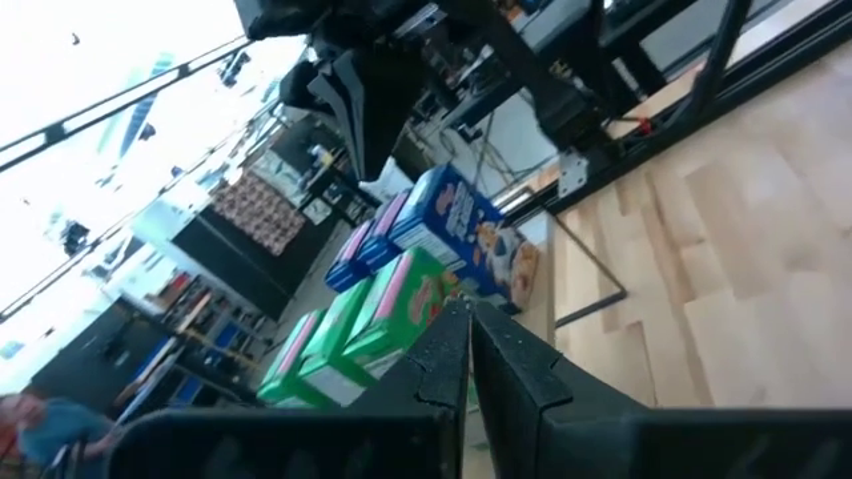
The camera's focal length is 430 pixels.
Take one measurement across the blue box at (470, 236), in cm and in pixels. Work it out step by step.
True size ≈ 12.6 cm
Opposite edges: (409, 195), (532, 277)
Size in pixels = √((532 − 409)² + (277 − 195)²) = 148 px
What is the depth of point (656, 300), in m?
0.447
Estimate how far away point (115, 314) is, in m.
2.878
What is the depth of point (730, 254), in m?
0.417
